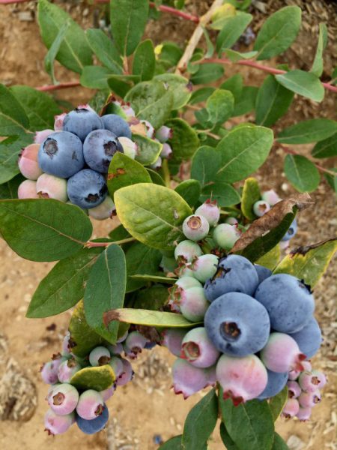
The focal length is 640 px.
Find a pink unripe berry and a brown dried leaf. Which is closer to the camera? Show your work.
Pink unripe berry: at (241, 377), depth ≈ 16.3 cm
Brown dried leaf: at (272, 219), depth ≈ 18.8 cm
Compare the depths: 16.3 < 18.8
Closer to the camera: pink unripe berry
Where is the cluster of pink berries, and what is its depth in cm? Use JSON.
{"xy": [87, 398], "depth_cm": 21.6}
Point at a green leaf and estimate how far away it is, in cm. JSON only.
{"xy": [105, 290], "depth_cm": 21.1}
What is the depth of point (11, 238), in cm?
20.2
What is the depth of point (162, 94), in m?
0.253
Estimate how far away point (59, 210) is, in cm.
20.4
